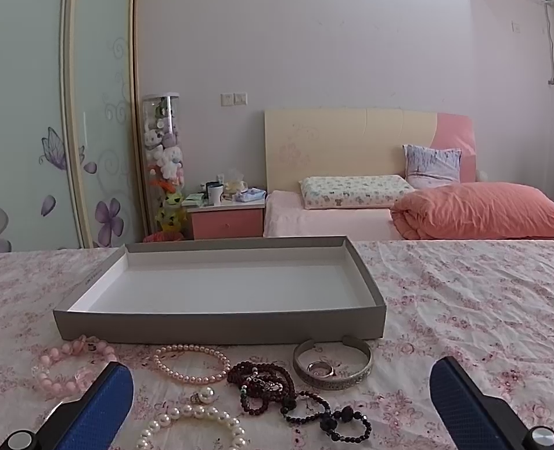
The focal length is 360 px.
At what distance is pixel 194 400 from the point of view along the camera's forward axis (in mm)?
239

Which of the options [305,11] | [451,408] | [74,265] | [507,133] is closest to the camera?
[451,408]

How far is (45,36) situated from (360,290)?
1.706 m

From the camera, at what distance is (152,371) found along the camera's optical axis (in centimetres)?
27.5

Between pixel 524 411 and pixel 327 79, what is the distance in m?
2.362

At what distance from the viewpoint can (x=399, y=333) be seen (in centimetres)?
31.9

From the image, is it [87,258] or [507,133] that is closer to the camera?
[87,258]

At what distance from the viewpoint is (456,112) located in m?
2.297

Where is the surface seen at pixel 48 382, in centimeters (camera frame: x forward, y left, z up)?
(23.7, 19.6, -12.9)

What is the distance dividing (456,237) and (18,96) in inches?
70.34

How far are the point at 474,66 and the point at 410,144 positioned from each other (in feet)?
2.814

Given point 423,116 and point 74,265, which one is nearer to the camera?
point 74,265

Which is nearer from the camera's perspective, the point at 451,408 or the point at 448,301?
the point at 451,408

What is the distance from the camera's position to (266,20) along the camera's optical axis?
2158mm

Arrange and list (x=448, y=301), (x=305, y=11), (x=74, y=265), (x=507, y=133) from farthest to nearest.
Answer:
(x=507, y=133), (x=305, y=11), (x=74, y=265), (x=448, y=301)

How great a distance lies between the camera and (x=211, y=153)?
2.398 metres

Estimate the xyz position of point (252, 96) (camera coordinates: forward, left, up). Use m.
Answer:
(2.302, 0.162, 0.868)

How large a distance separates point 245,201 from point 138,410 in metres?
1.984

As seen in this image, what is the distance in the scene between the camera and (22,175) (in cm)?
117.4

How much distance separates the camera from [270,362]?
29.0cm

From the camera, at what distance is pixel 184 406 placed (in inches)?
8.91

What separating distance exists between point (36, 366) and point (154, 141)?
6.893 ft

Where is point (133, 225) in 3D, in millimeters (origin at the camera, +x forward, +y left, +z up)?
(2284, 962, 14)
